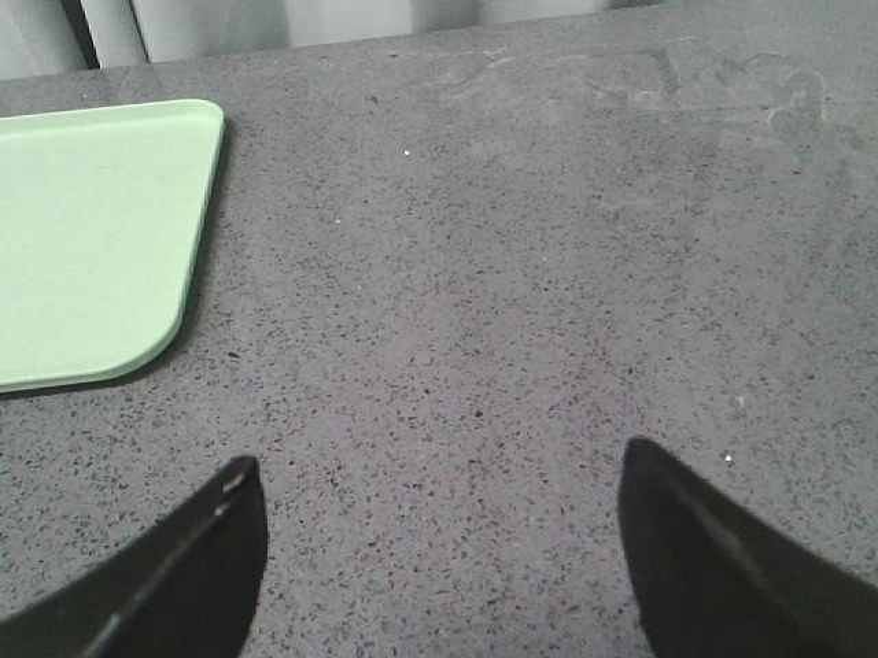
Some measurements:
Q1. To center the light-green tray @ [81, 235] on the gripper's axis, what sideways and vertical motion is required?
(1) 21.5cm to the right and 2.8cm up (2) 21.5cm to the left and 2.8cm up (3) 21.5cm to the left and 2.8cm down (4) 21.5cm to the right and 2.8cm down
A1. 3

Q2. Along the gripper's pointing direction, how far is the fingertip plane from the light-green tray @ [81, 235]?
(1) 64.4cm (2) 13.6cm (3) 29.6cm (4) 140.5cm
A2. 3

